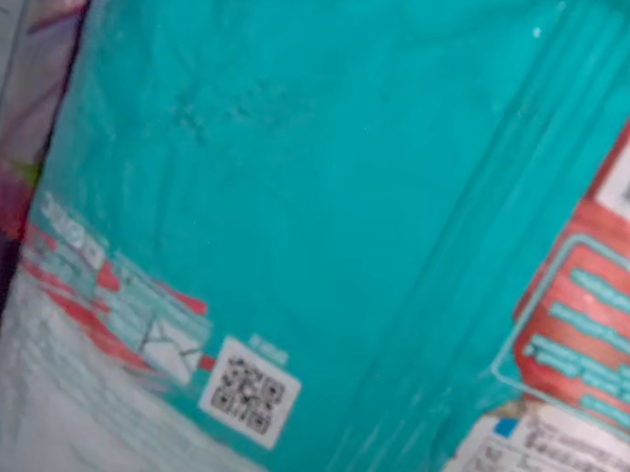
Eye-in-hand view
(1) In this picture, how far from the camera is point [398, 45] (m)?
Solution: 0.072 m
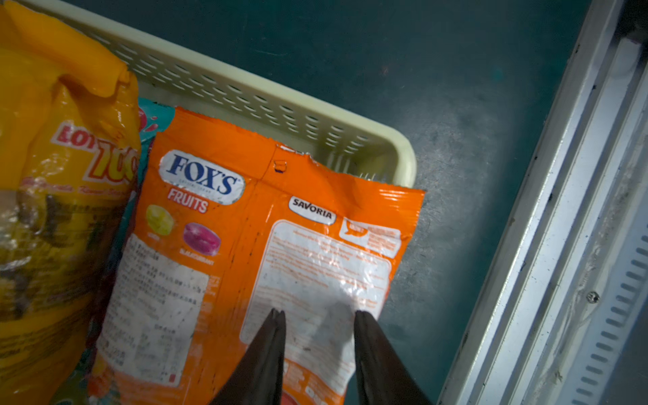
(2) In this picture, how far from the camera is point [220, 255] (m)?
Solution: 0.101 m
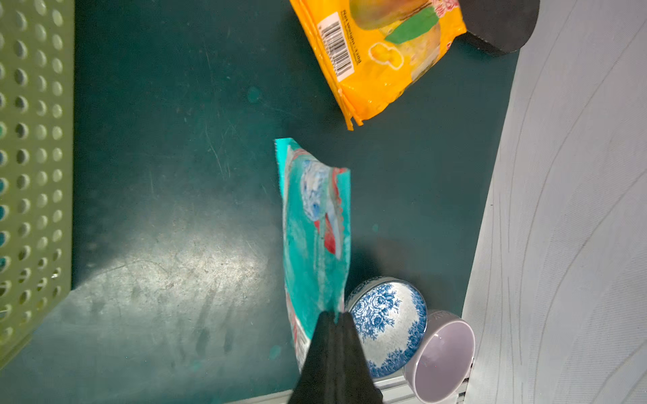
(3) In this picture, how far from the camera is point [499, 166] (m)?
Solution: 0.392 m
